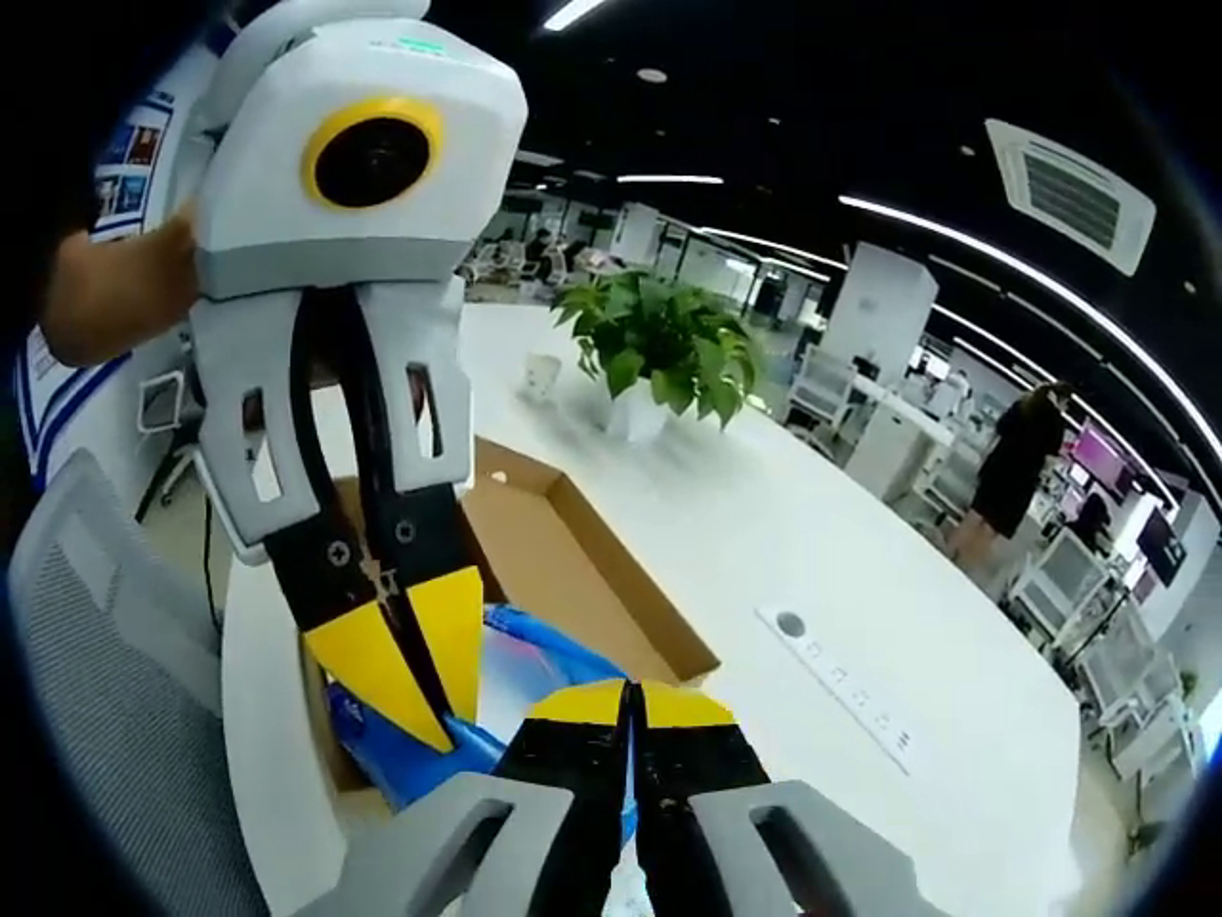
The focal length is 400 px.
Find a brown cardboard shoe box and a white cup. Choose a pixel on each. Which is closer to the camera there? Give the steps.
Brown cardboard shoe box: at (548, 558), depth ~ 37.5 cm
White cup: at (541, 363), depth ~ 75.1 cm
Depths: 37.5 < 75.1
Answer: brown cardboard shoe box
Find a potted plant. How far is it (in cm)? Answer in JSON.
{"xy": [669, 352], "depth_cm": 60.5}
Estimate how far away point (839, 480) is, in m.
0.88
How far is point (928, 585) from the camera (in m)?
0.60
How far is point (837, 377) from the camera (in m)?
2.80
